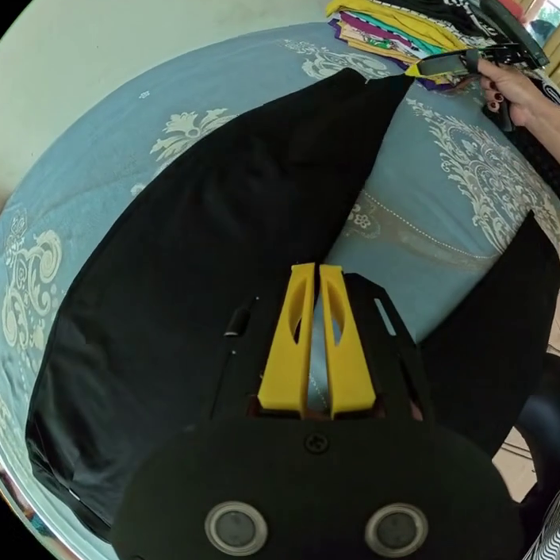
What's the 3D distance pixel (335, 258) to pixel (148, 119)? Answer: around 41.8 cm
i need the depth for pixel (316, 384) Answer: around 21.5 cm
I need to know: is pixel (148, 119) nearer the camera than pixel (129, 223) is? Answer: no
What's the straight distance from pixel (221, 97) over to pixel (129, 223)? Answer: around 27.9 cm
Estimate, in the real 3D scene, the distance from pixel (150, 414) to pixel (316, 384). Answer: around 18.9 cm
From where this photo was taken, how far away is pixel (335, 258)? Answer: around 25.1 cm
